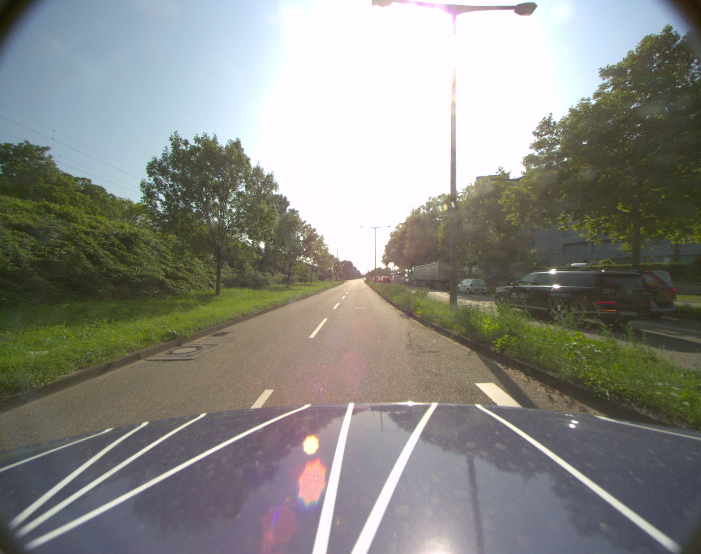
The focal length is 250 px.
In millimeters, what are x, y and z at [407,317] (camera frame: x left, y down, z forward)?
(-2144, 1475, 9557)

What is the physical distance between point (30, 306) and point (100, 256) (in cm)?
638

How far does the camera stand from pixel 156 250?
19.0 meters

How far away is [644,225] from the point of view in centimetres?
1523

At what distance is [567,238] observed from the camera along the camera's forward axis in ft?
182

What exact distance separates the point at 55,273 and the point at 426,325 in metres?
14.9

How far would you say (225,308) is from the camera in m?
11.5

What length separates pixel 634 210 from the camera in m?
13.2

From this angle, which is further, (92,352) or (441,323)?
(441,323)

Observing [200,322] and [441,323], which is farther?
[200,322]

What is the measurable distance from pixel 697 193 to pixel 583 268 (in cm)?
2064

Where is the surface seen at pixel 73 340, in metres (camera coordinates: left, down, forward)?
(6.40, 1.39, 5.67)

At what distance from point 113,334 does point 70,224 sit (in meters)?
15.8

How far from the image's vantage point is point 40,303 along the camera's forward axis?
342 inches

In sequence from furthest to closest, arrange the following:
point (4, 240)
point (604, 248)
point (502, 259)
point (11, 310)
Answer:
point (604, 248) > point (502, 259) > point (4, 240) > point (11, 310)

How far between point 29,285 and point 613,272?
4580 centimetres

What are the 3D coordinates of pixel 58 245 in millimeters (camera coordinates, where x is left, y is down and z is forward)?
(14196, -1648, 11916)

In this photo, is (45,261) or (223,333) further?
(45,261)

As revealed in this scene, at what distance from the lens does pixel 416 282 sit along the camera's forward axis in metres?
42.9

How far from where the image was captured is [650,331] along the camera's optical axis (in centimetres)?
670

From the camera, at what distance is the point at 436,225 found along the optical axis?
39.7 meters

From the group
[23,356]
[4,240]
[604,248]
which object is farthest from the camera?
[604,248]

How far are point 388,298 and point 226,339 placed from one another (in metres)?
10.3
